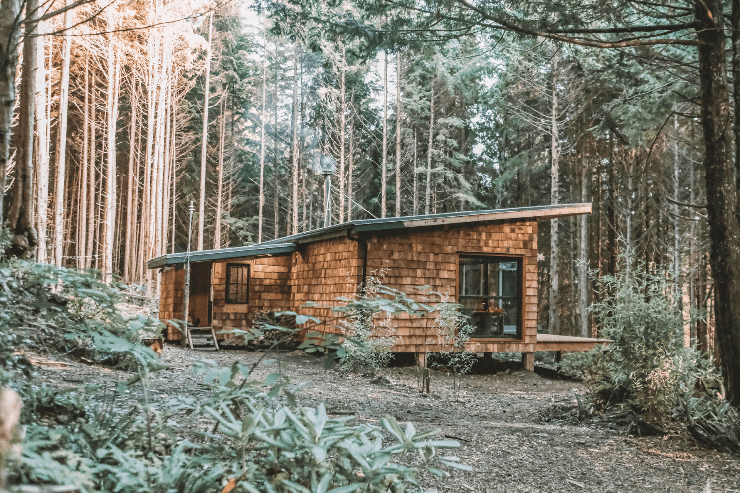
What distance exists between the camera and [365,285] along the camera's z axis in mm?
9234

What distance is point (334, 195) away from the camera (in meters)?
24.0

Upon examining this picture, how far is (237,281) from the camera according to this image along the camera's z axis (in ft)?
41.4

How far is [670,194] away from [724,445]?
17.2 metres

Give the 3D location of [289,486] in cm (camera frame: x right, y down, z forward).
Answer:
(-29, 86, 172)

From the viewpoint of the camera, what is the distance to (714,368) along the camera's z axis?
4.89 m

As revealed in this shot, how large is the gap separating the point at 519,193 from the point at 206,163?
16.2 meters

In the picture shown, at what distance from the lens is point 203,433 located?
6.72 feet

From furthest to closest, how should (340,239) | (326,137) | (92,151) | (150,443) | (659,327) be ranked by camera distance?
(326,137), (92,151), (340,239), (659,327), (150,443)

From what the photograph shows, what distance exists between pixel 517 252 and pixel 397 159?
38.3 ft

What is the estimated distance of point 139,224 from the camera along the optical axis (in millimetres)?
23062

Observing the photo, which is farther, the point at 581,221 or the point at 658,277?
the point at 581,221

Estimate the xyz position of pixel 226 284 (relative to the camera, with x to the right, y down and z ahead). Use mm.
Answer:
(-3709, 986, 12422)

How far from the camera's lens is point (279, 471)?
2.02m

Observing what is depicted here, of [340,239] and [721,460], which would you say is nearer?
[721,460]

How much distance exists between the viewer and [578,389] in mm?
8992

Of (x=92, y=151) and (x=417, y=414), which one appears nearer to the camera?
(x=417, y=414)

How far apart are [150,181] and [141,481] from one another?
57.8ft

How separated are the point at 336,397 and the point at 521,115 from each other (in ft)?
52.5

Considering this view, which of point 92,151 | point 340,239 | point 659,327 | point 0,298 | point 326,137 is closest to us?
point 0,298

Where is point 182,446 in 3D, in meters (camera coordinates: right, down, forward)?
(-0.78, 0.83, 2.00)

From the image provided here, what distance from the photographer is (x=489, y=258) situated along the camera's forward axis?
10.4 meters

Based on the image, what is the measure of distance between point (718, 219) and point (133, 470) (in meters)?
5.34
